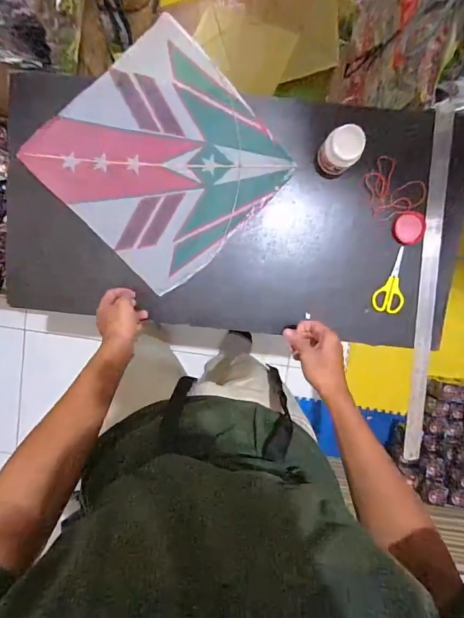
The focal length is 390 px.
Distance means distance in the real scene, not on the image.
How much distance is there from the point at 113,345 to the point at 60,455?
6.69 inches

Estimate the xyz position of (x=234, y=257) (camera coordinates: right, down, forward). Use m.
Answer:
(0.004, -0.090, 0.694)

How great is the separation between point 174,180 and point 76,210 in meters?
0.179

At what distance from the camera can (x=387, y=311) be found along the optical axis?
705mm

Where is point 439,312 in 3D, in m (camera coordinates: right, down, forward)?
(0.371, 0.008, 0.706)

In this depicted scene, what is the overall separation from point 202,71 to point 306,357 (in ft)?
1.630

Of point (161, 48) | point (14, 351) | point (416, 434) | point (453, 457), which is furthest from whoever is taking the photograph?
point (14, 351)

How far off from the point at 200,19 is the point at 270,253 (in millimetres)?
1077

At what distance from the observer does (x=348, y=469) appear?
0.503 m

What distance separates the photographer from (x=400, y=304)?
2.303 feet

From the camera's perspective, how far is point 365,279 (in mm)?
703

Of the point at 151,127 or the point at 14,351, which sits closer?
the point at 151,127

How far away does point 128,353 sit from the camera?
22.23 inches

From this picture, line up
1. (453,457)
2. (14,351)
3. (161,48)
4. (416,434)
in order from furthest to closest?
(14,351) > (453,457) > (416,434) > (161,48)

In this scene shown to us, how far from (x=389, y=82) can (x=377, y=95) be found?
4.8cm

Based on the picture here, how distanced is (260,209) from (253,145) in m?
0.104

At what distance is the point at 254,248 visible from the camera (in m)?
0.694

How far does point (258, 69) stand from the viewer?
4.342 feet

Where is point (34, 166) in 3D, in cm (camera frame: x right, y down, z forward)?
(-32.8, -23.5, 64.7)

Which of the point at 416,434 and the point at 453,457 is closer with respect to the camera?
the point at 416,434

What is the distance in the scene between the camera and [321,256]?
70.2 cm

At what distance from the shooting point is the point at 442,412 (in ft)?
4.325

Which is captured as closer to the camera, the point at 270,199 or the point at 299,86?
the point at 270,199
